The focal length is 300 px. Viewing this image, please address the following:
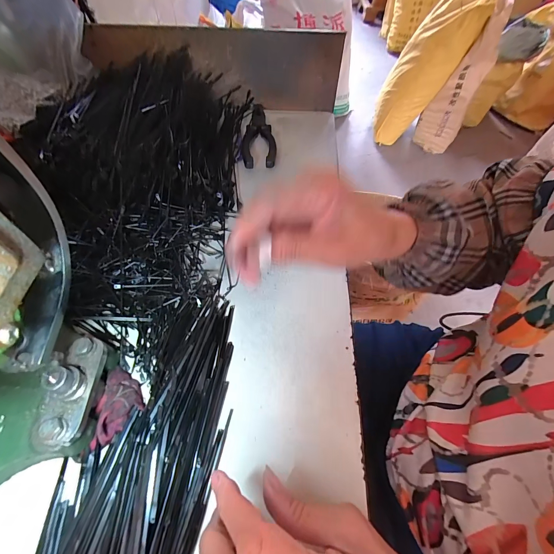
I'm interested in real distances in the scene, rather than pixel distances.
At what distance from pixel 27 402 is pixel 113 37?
0.521m

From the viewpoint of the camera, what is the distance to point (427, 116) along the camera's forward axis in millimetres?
1616

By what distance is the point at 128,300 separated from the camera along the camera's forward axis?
296 mm

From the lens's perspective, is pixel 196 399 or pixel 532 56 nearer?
pixel 196 399

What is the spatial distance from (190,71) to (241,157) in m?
0.185

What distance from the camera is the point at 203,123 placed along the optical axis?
17.27 inches

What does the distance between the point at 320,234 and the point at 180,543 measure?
23.1 centimetres

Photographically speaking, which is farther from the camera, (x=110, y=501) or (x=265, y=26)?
(x=265, y=26)

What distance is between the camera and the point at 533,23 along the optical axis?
1759mm

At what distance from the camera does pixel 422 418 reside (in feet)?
0.999

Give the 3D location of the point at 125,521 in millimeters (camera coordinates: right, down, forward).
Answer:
(-104, 169, 205)

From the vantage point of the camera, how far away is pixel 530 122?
6.322 feet

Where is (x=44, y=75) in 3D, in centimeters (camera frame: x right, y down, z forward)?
(-35.2, -30.5, 45.0)

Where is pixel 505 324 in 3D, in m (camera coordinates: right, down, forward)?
(0.183, 0.038, 0.239)

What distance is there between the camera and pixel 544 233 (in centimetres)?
22.5

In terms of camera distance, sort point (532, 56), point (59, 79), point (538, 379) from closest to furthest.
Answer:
point (538, 379) < point (59, 79) < point (532, 56)

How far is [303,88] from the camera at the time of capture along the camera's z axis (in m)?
0.516

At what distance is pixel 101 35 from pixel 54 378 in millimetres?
518

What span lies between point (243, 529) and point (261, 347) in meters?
0.147

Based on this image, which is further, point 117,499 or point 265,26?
point 265,26

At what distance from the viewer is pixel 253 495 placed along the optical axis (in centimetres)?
22.4

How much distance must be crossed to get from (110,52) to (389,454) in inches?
27.21

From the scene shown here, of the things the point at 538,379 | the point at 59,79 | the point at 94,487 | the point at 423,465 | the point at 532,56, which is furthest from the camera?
the point at 532,56
